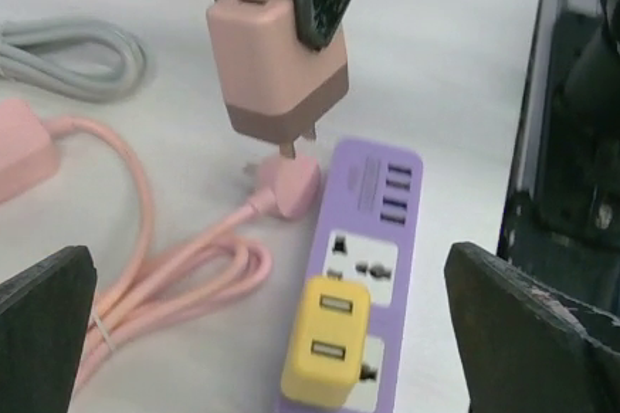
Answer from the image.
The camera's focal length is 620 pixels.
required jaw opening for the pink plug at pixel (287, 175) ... 34mm
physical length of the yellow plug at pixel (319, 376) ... 49mm
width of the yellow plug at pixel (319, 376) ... 25mm
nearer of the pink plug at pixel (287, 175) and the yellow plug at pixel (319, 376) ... The yellow plug
